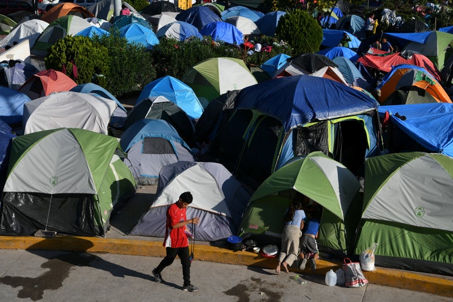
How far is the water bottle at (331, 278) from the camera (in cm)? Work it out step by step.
Opposite edges: (331, 269), (330, 286)
Real size ≈ 23.5 cm
Size in pixels = √((331 - 330)² + (286 - 269)²) = 17 px
Focal length ≈ 560 px
Depth = focal length × real size / size in pixels = 560 × 23.5 / 17 = 774.1 cm
